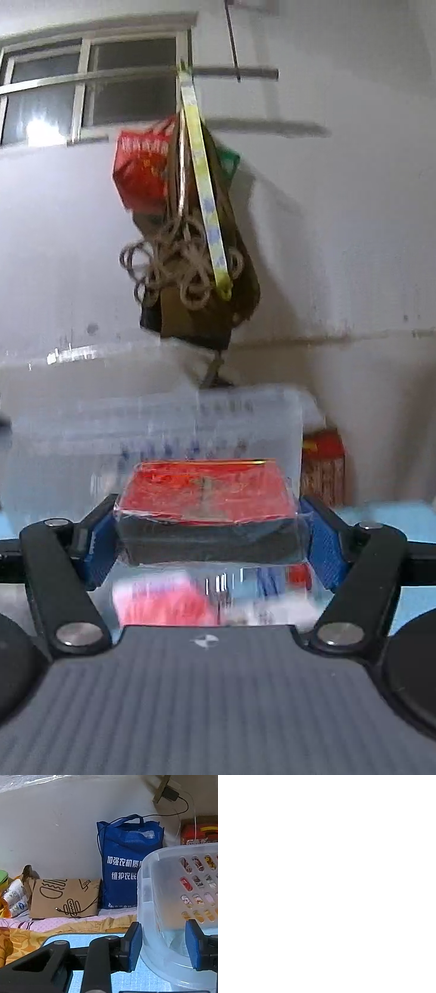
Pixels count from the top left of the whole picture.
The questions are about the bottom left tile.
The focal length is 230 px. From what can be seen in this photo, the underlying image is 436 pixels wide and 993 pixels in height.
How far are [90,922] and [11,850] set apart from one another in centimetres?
48.2

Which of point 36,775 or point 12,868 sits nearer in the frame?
point 36,775

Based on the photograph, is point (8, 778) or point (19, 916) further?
point (19, 916)

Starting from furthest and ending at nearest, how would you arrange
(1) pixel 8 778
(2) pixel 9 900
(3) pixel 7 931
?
(2) pixel 9 900 > (1) pixel 8 778 > (3) pixel 7 931

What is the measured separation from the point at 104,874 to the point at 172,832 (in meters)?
0.356

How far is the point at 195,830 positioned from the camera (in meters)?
0.943

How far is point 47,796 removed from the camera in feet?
2.892

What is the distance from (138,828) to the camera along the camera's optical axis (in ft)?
2.934

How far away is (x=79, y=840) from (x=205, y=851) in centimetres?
77.0

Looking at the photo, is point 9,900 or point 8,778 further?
point 9,900

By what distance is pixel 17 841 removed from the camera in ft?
3.135

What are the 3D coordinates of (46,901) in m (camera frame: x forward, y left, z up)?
(0.976, 0.270, -0.076)

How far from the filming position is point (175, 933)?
0.927 ft

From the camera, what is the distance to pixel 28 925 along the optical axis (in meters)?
0.835

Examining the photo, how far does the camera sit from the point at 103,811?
0.922 metres

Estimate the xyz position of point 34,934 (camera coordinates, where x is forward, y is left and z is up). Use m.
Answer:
(0.766, 0.265, -0.172)

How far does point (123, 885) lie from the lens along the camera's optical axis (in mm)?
915

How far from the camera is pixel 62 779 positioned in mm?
855

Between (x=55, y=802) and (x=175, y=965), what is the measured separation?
0.893 m

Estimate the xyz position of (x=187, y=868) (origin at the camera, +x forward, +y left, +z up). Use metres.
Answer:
(0.262, -0.092, 0.018)

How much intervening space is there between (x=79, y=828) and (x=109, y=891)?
287 millimetres

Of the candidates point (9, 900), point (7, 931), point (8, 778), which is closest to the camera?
point (7, 931)

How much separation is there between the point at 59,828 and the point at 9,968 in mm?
917
